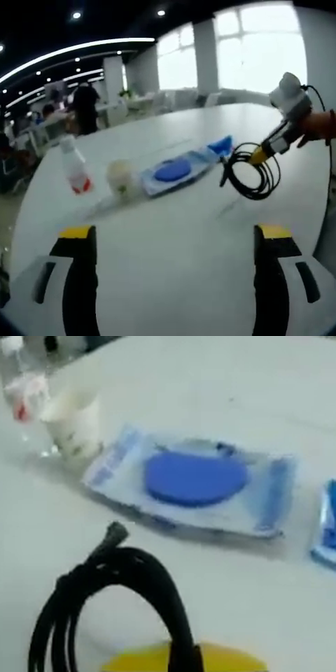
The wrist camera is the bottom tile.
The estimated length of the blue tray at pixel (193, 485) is 4.1 inches.
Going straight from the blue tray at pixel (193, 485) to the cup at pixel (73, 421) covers 5.7 inches.
